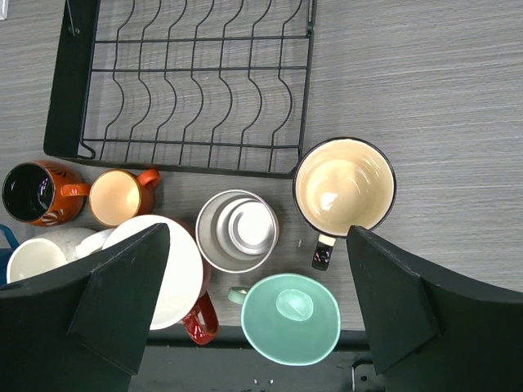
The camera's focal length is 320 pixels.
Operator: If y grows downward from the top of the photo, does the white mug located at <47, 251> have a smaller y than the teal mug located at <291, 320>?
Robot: yes
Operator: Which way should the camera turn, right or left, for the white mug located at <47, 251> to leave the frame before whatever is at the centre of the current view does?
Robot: right
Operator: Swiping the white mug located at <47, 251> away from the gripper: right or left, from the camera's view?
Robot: left
